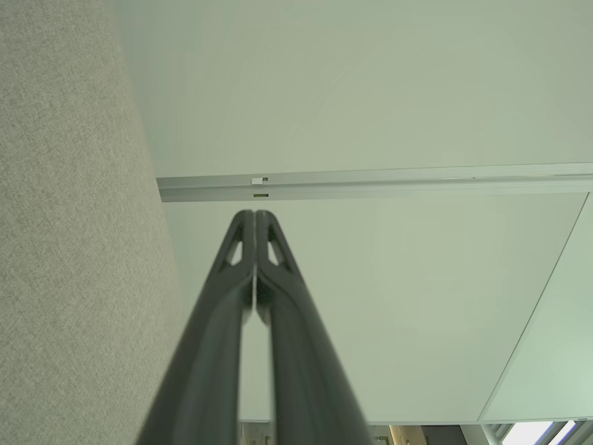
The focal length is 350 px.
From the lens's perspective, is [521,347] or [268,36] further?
[521,347]

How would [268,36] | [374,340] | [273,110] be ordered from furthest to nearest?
[374,340], [273,110], [268,36]

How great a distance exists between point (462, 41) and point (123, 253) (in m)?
0.642

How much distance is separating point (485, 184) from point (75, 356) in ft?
2.639

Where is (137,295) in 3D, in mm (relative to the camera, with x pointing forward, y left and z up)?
(334, 162, -75)

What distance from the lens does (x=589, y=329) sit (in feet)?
3.508

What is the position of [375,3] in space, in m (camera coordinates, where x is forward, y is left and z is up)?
(0.573, -0.133, 0.367)

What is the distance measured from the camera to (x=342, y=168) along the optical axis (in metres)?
0.745

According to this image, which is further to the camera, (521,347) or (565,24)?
(521,347)

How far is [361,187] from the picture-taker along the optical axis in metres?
0.778

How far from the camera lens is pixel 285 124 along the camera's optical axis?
68.1cm

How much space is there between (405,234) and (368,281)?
165mm

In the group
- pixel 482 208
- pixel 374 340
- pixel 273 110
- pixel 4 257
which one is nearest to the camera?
pixel 4 257

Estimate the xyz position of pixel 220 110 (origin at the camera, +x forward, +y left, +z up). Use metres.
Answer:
(0.654, 0.149, 0.223)

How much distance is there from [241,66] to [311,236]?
426mm

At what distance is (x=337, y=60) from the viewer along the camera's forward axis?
0.621 meters

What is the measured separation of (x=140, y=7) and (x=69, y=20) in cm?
41.1

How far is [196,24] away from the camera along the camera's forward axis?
56.4 cm

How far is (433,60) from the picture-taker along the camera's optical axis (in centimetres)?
63.2

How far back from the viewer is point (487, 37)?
60.8 centimetres

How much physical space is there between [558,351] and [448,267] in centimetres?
50.0

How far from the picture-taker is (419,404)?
4.224 feet
